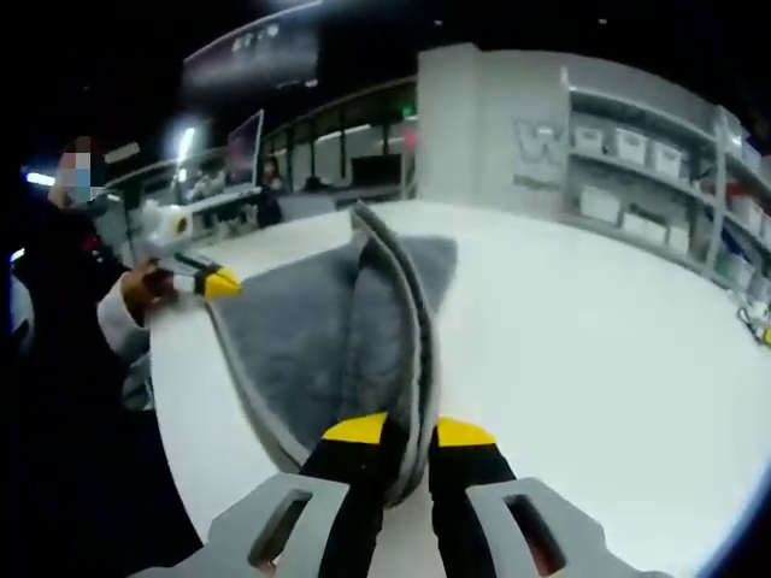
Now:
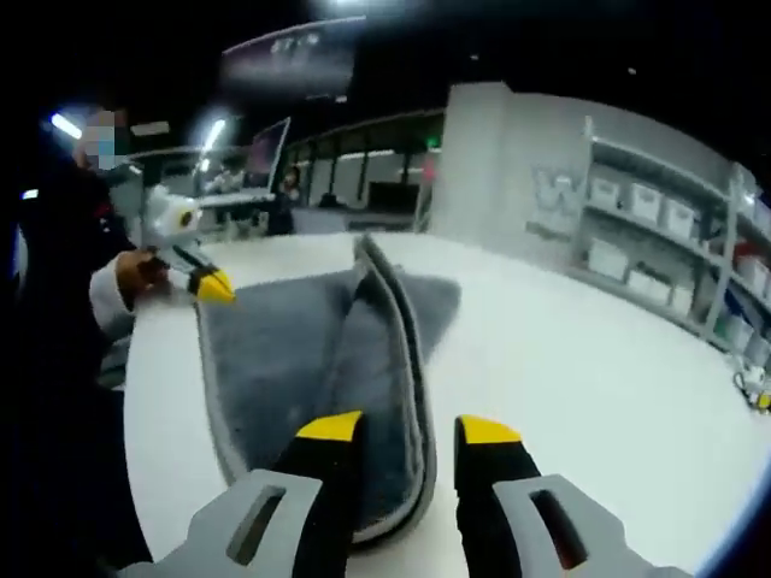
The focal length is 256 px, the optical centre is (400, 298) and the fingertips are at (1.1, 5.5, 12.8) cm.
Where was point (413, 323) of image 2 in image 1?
[417, 281]
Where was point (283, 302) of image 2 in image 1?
[289, 285]
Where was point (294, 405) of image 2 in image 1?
[321, 372]
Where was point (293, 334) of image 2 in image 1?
[306, 310]
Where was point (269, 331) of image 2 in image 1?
[280, 312]
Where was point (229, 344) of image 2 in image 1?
[247, 331]
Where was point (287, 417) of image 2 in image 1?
[316, 384]
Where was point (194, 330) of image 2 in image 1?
[209, 327]
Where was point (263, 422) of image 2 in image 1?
[293, 390]
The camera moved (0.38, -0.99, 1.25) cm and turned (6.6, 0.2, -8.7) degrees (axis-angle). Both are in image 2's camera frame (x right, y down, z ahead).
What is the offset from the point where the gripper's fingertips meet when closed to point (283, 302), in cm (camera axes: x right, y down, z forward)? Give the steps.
Match in image 1: (289, 285)
Lens distortion: small
Without the rotation = (289, 285) rotated by (-6.6, -0.2, 8.7) degrees = (289, 298)
Disparity in x = 289 - 283 = 6 px, too small to triangulate
Depth ≈ 30.6 cm
Right of the camera ≈ -15.0 cm
Down from the camera ≈ 0.6 cm
Offset = (right, down, depth) - fingertips = (-15.0, 0.6, 30.6) - (1.1, 5.5, 12.8) = (-16.1, -4.9, 17.8) cm
Between the fingers? no
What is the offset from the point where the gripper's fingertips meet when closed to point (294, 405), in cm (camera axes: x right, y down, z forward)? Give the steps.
Match in image 1: (321, 372)
Lens distortion: too large to triangulate
Depth ≈ 15.9 cm
Right of the camera ≈ -7.5 cm
Down from the camera ≈ 7.6 cm
Offset = (right, down, depth) - fingertips = (-7.5, 7.6, 15.9) - (1.1, 5.5, 12.8) = (-8.6, 2.1, 3.1) cm
Between the fingers? no
